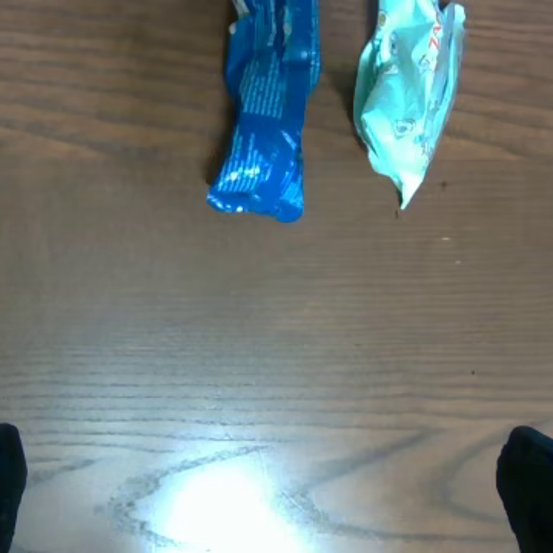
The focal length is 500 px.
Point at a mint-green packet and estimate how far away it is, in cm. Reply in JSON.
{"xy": [413, 51], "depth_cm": 28.2}
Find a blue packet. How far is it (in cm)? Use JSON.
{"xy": [274, 63], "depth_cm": 27.8}
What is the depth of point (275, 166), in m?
0.275
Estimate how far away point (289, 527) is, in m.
0.322
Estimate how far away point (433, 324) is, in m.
0.330
